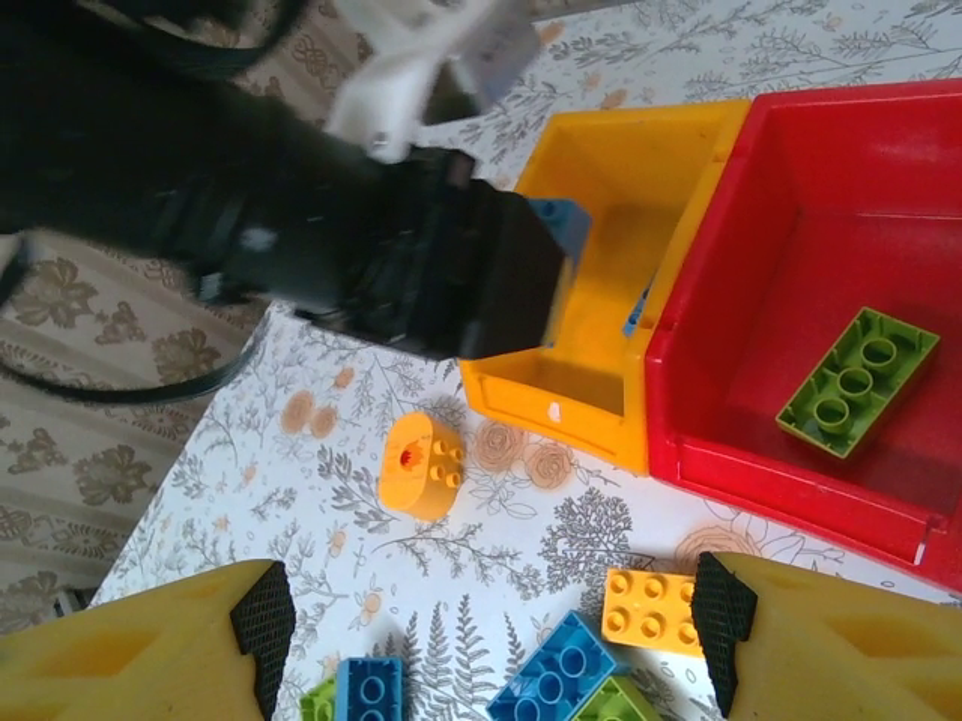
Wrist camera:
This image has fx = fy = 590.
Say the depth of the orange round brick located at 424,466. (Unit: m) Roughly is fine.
It's 0.35 meters away.

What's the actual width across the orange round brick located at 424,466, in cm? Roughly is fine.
That'd be about 5 centimeters.

